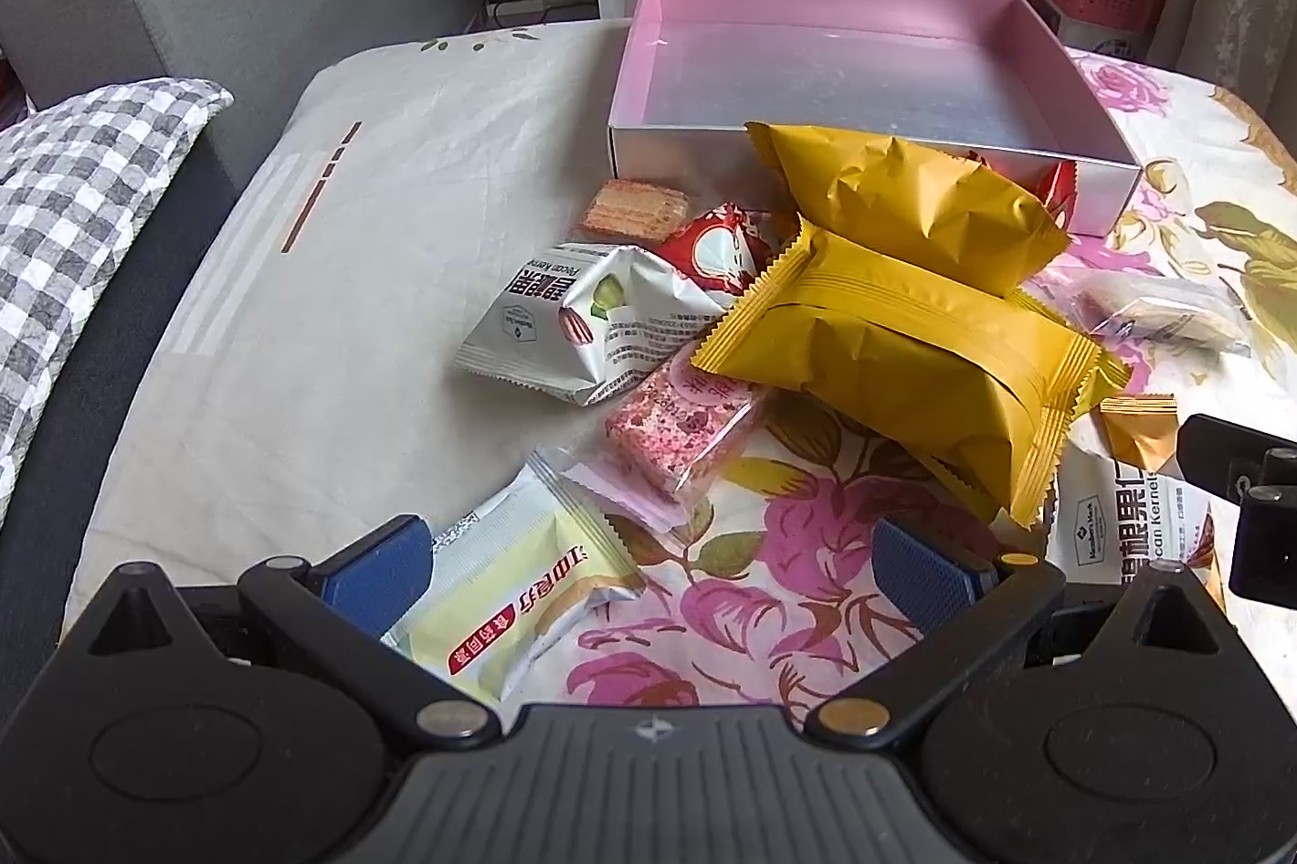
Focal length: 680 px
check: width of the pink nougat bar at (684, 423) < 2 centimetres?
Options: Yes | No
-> No
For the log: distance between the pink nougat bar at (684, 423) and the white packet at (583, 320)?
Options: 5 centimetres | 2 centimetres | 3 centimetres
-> 5 centimetres
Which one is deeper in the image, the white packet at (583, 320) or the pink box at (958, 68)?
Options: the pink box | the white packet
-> the pink box
